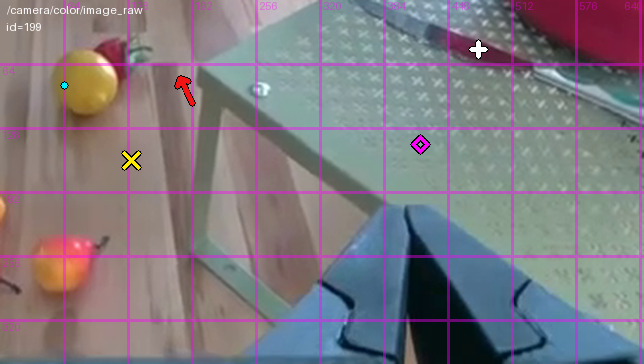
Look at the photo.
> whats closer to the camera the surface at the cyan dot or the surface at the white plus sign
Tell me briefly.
The surface at the white plus sign, I think.
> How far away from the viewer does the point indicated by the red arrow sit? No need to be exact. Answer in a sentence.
The depth is 19 inches.
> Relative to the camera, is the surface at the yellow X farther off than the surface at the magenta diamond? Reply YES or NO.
YES
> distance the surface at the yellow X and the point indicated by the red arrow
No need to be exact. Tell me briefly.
Estimated: 4 inches.
